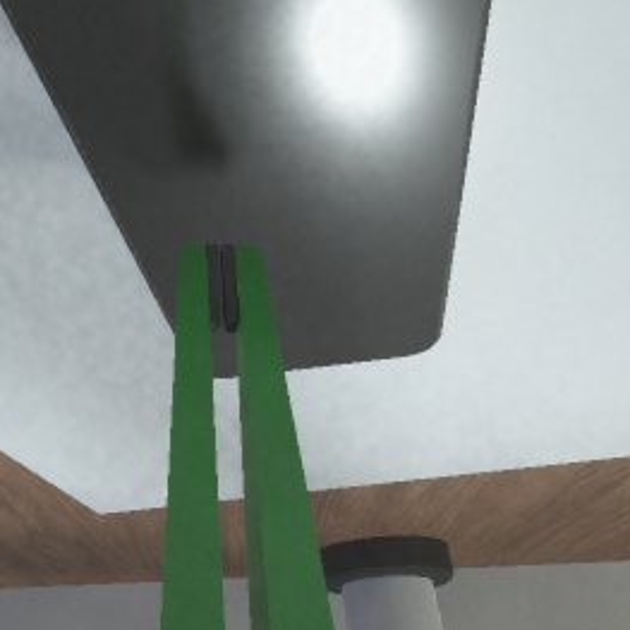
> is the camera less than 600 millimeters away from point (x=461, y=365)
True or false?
true
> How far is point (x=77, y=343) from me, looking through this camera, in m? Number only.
0.198
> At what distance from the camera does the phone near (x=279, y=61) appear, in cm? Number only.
10.5
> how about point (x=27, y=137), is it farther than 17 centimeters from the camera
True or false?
false
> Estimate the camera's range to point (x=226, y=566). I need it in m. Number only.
0.514
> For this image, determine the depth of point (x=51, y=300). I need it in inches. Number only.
6.9
